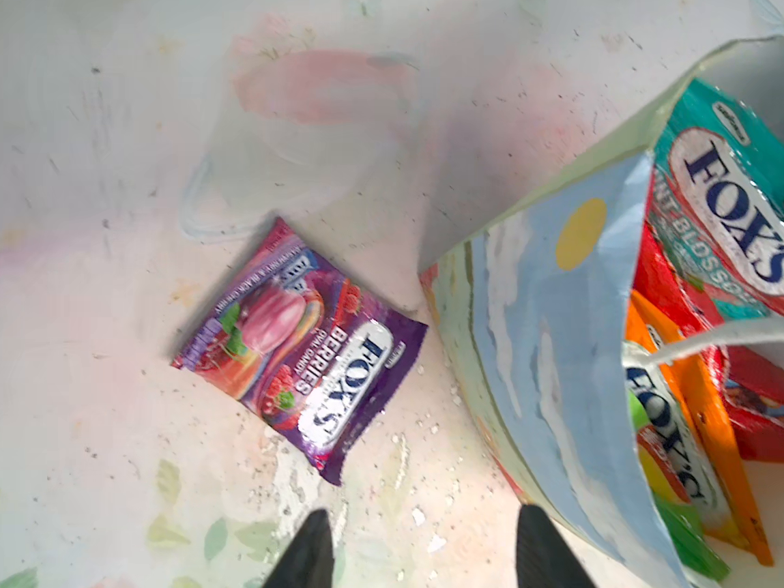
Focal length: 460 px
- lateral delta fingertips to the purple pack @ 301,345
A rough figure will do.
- left 9 centimetres
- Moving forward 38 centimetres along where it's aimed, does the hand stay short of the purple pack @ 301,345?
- no
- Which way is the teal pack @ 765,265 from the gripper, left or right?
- right
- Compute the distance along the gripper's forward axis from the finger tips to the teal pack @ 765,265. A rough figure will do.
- 14 centimetres
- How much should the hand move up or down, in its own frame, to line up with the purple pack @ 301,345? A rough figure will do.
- down 12 centimetres
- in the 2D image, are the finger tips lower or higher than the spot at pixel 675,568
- higher
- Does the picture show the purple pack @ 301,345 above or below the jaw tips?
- above
